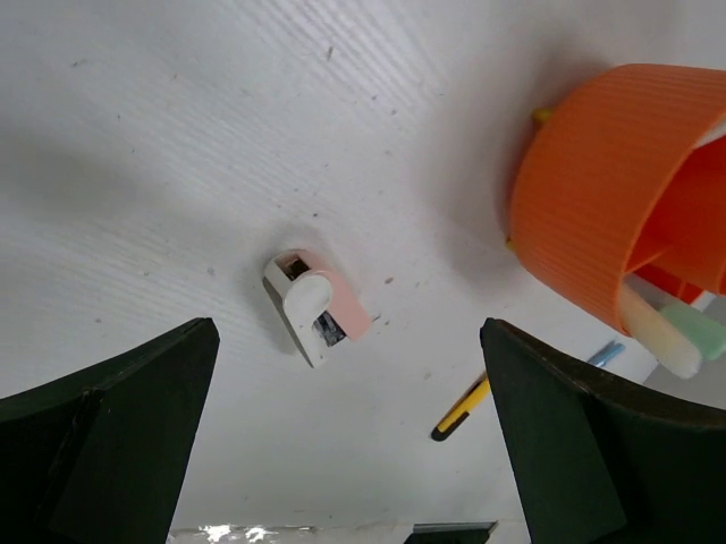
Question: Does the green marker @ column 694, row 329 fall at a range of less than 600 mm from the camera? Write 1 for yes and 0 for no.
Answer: 1

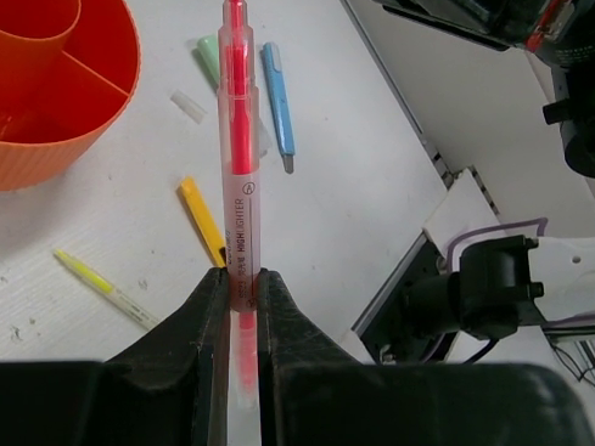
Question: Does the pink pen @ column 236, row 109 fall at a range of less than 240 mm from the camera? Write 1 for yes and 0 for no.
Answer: 1

